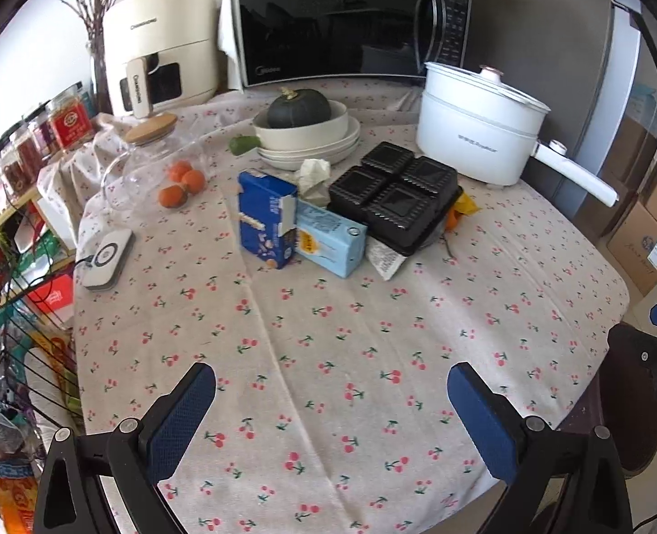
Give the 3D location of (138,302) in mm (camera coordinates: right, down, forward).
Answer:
(-214, 36, 258)

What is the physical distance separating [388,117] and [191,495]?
0.70 metres

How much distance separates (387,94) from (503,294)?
48.4 cm

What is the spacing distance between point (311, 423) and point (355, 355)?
0.230ft

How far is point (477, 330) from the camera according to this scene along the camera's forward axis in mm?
232

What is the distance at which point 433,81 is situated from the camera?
14.42 inches

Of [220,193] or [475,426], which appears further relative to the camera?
[220,193]

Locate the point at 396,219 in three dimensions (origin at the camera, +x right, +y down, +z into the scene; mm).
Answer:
(60, -43, 240)

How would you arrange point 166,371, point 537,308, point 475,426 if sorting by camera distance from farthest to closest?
1. point 537,308
2. point 166,371
3. point 475,426

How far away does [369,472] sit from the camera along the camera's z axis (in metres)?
0.16

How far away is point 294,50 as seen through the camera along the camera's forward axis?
1.188 ft

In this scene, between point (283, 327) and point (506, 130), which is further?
point (506, 130)

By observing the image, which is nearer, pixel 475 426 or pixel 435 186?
pixel 475 426

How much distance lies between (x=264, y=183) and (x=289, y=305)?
116 millimetres

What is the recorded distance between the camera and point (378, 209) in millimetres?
250

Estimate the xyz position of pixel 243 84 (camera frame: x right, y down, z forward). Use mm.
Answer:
(-146, -315, 385)

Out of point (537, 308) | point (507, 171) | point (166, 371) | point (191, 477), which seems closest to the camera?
point (191, 477)

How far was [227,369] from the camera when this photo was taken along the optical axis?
8.60 inches

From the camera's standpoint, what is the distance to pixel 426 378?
212mm

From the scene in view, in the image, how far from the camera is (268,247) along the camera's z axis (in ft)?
0.92

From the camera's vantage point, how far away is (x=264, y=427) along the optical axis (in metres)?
0.19

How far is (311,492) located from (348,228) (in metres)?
0.23

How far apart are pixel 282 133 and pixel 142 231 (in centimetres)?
24.5
